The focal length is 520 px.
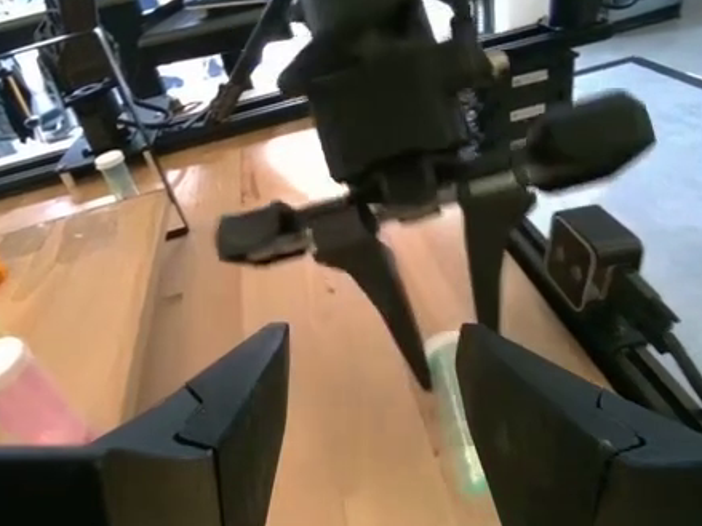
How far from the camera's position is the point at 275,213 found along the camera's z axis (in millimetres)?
233

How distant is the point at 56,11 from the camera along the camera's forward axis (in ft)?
1.612

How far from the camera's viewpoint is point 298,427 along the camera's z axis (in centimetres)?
27.6

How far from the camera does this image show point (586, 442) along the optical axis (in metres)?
0.064

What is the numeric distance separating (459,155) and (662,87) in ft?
9.141

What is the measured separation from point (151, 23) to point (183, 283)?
2.600ft

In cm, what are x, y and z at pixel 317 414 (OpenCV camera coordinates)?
(-1.9, 8.3, 28.1)

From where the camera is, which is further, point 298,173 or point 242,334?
point 298,173

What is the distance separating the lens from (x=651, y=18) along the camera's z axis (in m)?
3.316

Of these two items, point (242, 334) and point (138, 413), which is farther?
point (242, 334)

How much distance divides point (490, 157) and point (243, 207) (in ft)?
1.027

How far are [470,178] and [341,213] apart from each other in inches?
2.25

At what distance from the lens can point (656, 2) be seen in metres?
3.326

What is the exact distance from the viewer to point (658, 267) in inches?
59.36

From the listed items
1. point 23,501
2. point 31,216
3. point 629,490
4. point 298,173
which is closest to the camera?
point 23,501

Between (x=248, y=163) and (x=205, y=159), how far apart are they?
2.78 inches

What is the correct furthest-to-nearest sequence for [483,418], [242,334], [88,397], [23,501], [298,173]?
1. [298,173]
2. [242,334]
3. [88,397]
4. [483,418]
5. [23,501]

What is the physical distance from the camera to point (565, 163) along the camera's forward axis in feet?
0.693

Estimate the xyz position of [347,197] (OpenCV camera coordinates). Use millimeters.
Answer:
(-2, -29, 231)

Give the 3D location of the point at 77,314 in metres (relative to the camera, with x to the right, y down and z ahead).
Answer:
(-0.176, 0.033, 0.322)

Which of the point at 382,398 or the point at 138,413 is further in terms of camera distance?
the point at 138,413

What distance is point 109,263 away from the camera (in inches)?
14.40

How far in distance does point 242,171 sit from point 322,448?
1.195 ft
